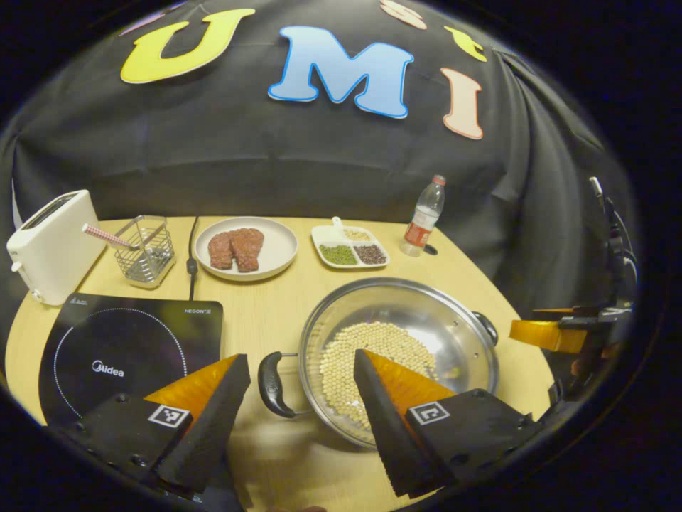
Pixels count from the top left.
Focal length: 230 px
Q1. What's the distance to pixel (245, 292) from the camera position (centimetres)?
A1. 34.8 centimeters.

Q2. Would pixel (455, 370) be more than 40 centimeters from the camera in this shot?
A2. Nope.

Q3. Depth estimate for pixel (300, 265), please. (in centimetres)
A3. 43.5 centimeters.

